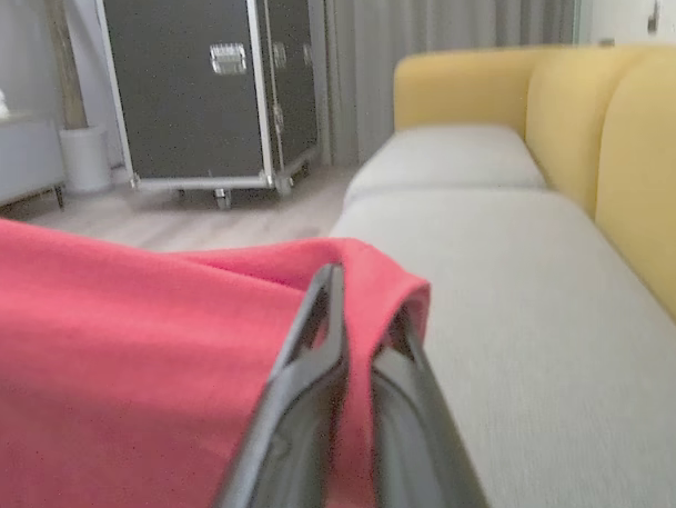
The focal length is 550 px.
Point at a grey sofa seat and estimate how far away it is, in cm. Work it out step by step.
Position in the image: (482, 157)
Endpoints: (362, 167), (530, 153)
Apparent size = √((530 − 362)² + (167 − 153)²) = 169 px
Physical size ≈ 55.7 cm
Distance = focal length × physical size / apparent size = 550 × 55.7 / 169 = 181.3 cm
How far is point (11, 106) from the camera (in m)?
2.879
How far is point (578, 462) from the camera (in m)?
0.444
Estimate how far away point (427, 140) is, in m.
2.090
